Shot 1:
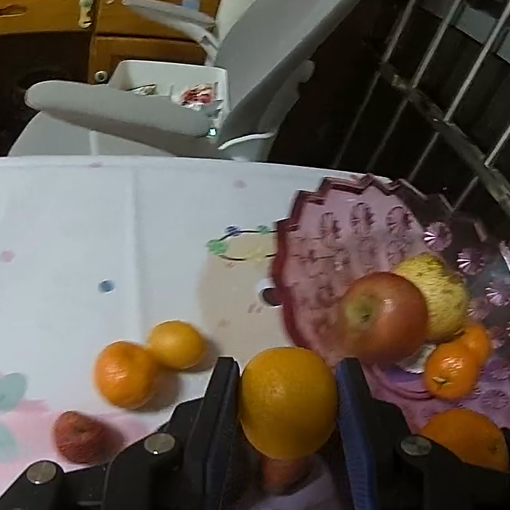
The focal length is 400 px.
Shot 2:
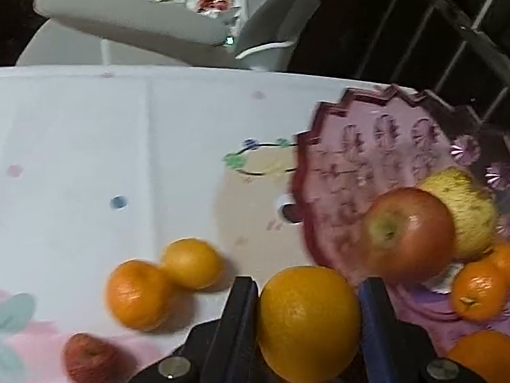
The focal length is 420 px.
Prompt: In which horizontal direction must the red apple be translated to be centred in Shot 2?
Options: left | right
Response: left

